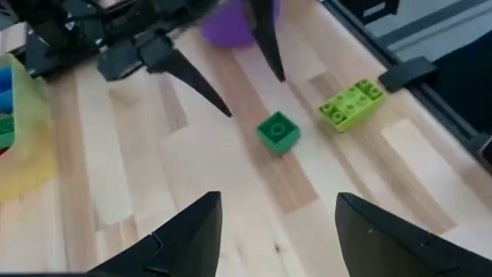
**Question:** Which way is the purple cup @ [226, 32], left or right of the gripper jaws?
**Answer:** left

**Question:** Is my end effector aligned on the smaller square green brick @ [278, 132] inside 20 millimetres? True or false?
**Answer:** false

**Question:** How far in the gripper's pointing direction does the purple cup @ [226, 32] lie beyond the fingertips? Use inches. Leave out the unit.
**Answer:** 13.4

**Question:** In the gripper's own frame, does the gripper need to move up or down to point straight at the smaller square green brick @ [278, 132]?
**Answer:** down

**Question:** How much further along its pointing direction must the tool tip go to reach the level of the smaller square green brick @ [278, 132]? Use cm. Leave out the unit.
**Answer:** 23.2

